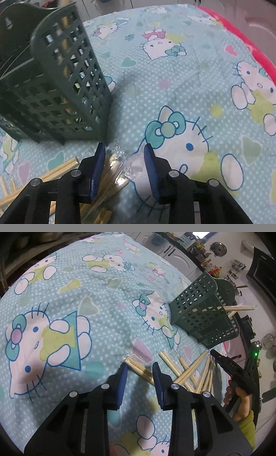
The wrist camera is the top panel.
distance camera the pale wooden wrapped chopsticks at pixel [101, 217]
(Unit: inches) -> 3.5 in
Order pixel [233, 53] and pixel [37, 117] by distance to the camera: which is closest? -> Pixel [37, 117]
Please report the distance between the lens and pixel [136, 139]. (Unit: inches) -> 5.2 in
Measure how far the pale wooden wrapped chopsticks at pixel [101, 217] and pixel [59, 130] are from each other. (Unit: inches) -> 3.7 in
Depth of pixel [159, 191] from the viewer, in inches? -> 2.7 in
